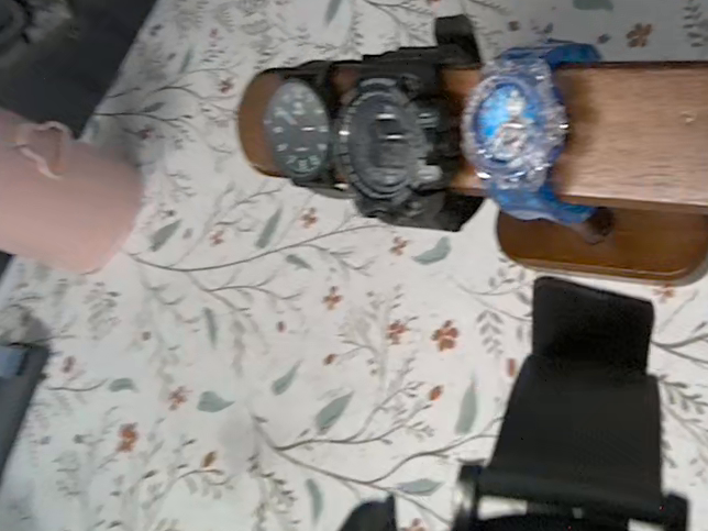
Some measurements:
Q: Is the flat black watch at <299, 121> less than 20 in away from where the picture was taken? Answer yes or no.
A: yes
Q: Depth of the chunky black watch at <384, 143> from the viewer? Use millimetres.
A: 287
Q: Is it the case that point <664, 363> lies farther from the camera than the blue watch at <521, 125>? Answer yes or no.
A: yes
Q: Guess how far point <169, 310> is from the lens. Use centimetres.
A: 60.8
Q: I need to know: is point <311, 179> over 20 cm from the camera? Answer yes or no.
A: yes
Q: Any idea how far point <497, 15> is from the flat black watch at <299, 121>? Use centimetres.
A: 21.5
